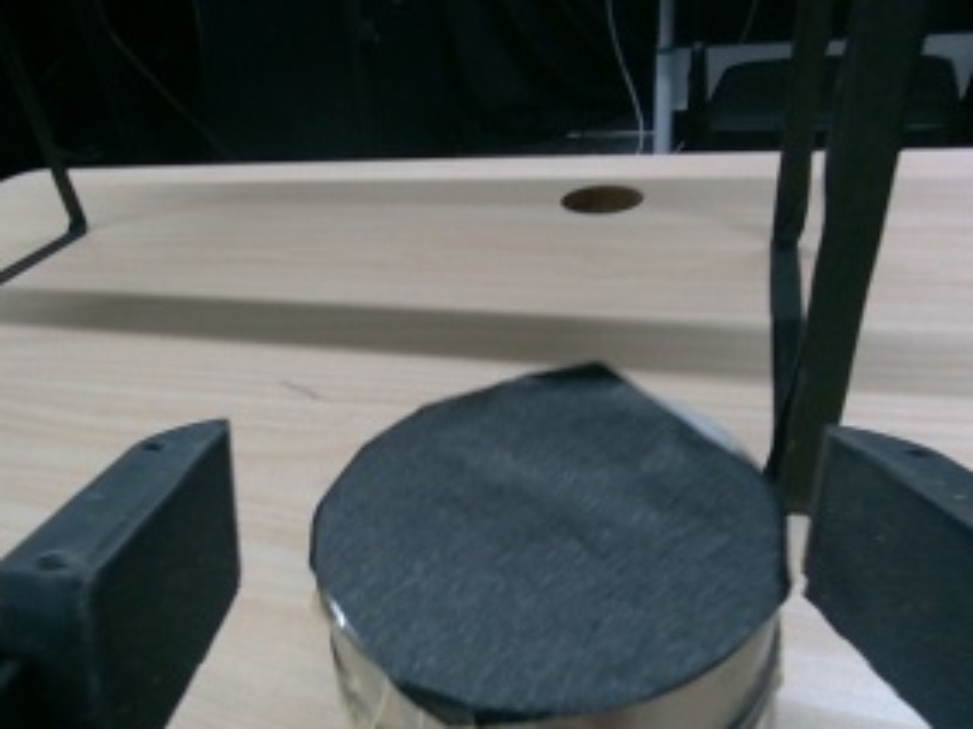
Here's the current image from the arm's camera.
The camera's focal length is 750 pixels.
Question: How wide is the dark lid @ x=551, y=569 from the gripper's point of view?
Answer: Just about 5.1 centimetres.

